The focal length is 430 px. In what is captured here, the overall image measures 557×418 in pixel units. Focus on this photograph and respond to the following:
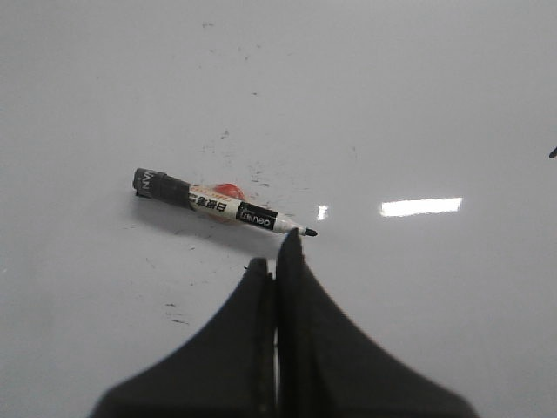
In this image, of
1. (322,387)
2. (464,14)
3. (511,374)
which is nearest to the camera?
(322,387)

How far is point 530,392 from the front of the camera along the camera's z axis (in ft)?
1.021

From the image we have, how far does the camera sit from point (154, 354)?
319 mm

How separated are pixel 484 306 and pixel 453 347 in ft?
0.124

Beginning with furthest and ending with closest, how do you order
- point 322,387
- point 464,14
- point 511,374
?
point 464,14 → point 511,374 → point 322,387

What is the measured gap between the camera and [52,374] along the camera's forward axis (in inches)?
12.58

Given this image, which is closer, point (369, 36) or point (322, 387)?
point (322, 387)

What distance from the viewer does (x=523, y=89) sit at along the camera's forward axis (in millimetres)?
337

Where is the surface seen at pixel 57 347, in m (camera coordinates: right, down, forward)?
(-0.165, 0.117, 0.322)

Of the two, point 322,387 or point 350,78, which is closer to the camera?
point 322,387

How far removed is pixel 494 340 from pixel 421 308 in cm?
5.7

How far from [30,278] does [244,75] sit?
228 millimetres

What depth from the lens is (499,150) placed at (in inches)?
13.09

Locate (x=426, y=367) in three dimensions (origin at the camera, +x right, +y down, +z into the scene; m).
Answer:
(0.108, 0.131, 0.316)

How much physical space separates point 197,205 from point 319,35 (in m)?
0.170

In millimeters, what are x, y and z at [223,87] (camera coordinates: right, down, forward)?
(-45, -82, 344)

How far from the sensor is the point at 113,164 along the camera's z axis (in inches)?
13.29

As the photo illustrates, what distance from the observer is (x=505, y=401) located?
0.312 metres

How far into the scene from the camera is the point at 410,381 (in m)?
0.063

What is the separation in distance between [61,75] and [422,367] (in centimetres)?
36.1

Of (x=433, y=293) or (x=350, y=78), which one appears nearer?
(x=433, y=293)

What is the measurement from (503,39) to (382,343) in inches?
10.11

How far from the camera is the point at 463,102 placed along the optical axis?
338 millimetres
